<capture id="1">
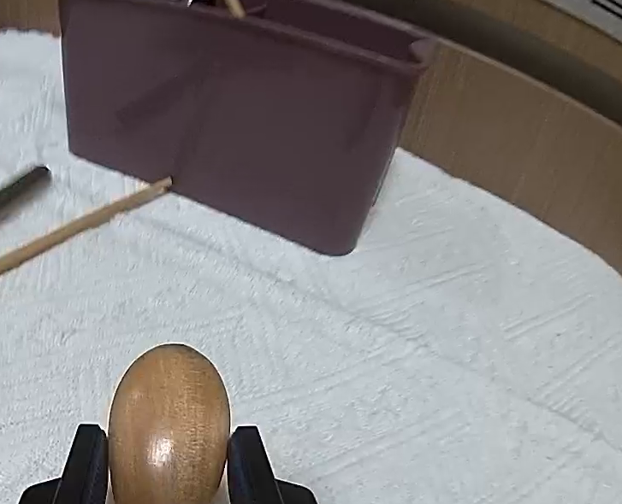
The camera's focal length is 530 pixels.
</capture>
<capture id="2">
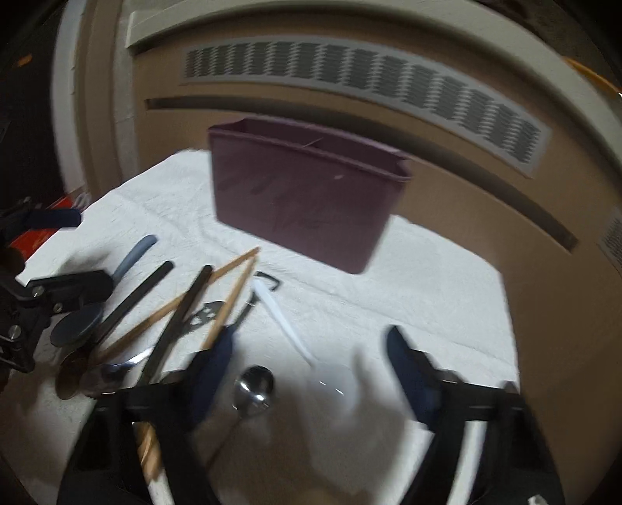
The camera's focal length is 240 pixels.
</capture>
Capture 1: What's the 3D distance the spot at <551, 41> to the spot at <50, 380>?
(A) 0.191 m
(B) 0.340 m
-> B
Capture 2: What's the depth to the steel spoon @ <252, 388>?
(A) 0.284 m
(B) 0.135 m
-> B
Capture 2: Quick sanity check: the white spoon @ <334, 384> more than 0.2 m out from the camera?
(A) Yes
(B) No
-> B
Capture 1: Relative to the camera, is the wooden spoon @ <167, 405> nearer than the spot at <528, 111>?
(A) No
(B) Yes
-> B
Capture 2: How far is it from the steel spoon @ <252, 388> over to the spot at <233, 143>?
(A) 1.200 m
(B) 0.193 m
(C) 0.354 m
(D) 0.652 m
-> B
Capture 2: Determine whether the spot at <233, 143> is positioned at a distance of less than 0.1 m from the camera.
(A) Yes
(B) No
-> B
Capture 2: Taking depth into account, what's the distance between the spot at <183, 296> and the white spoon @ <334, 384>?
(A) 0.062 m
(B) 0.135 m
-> B
